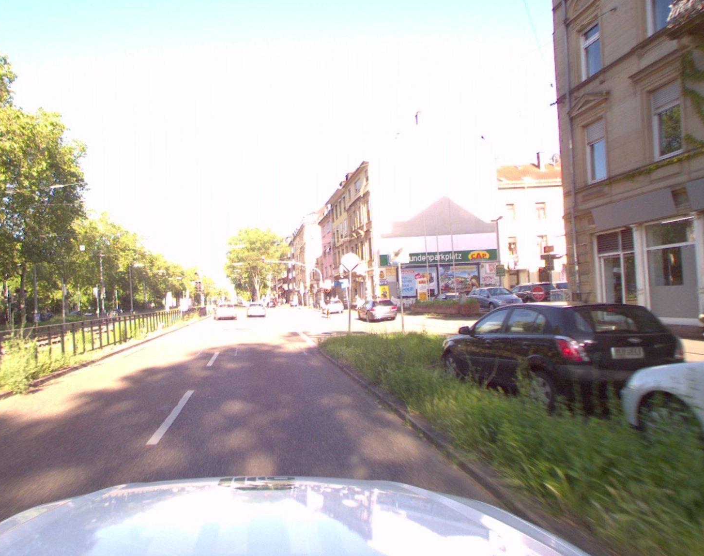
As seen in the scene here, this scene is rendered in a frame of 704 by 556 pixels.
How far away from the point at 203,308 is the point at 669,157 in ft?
117

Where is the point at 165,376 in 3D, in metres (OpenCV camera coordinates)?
(-3.79, 1.96, 8.84)

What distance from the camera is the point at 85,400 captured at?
21.0 feet

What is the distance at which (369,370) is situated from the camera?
858 cm

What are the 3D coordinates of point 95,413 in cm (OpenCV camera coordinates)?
(-348, 182, 572)

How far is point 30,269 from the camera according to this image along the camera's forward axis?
49.2m

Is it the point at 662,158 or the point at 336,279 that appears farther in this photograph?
the point at 336,279

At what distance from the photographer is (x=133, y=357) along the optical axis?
1174cm

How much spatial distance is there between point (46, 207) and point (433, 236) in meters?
34.3

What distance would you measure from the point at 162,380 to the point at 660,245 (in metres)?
18.3

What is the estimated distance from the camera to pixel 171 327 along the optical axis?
2354cm

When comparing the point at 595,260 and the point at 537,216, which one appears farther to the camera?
the point at 537,216

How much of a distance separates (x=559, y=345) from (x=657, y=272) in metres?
12.1

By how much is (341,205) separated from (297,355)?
158ft

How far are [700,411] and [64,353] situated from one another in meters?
11.0

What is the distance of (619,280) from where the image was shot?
18.7 m

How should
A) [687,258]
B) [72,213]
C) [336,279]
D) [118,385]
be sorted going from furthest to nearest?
[336,279]
[72,213]
[687,258]
[118,385]

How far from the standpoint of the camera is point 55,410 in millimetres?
5835

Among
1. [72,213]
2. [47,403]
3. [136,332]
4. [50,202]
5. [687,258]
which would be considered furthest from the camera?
[72,213]

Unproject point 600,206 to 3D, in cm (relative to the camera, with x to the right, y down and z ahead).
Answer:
(784, -228, 1792)

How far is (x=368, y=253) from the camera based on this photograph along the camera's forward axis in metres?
47.6

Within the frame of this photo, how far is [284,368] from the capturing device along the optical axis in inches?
405

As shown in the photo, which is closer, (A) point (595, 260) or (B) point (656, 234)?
(B) point (656, 234)
